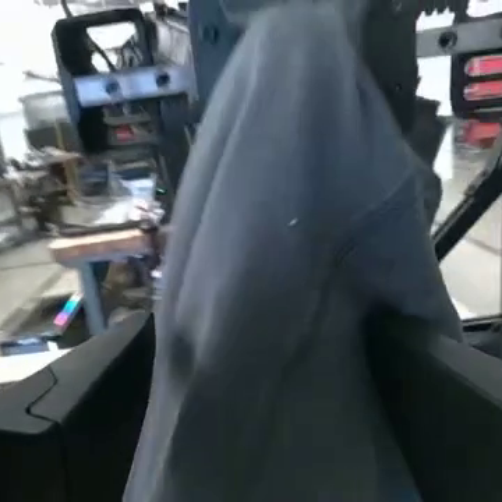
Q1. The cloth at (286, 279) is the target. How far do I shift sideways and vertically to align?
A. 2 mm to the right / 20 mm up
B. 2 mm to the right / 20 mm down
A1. A

